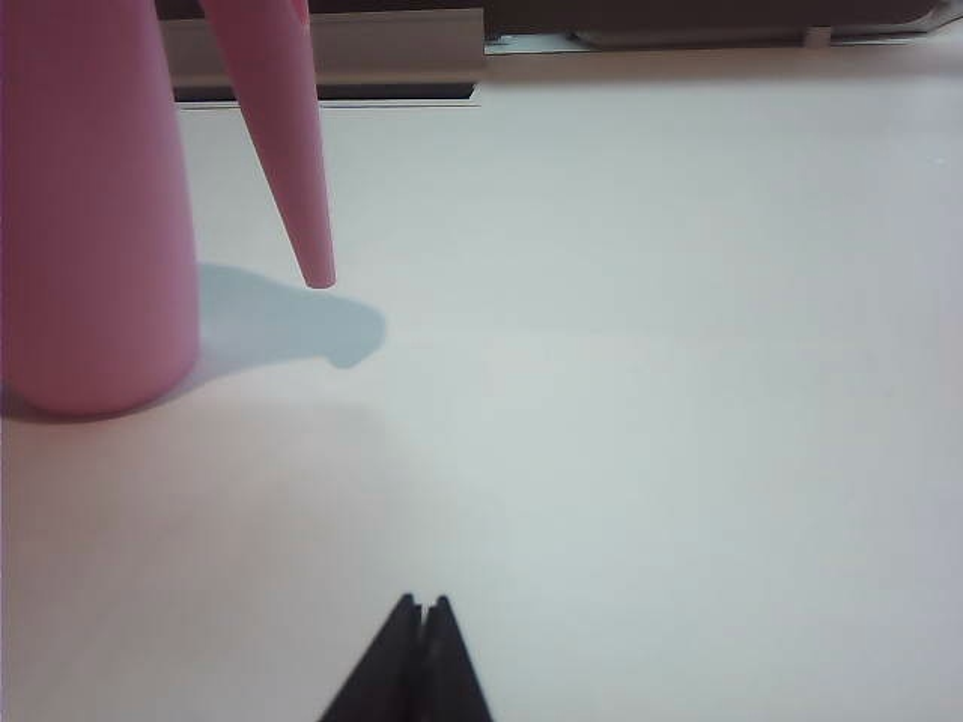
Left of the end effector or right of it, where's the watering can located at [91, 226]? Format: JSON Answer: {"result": "left"}
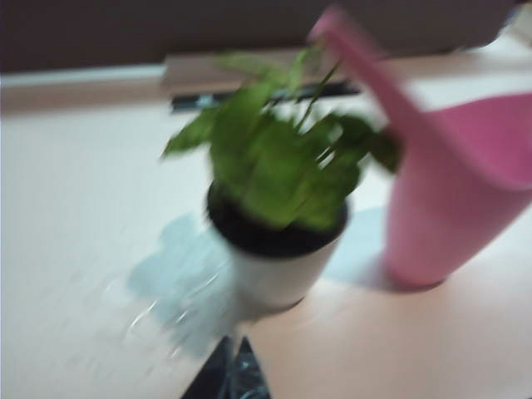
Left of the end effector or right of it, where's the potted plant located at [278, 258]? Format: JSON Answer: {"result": "right"}
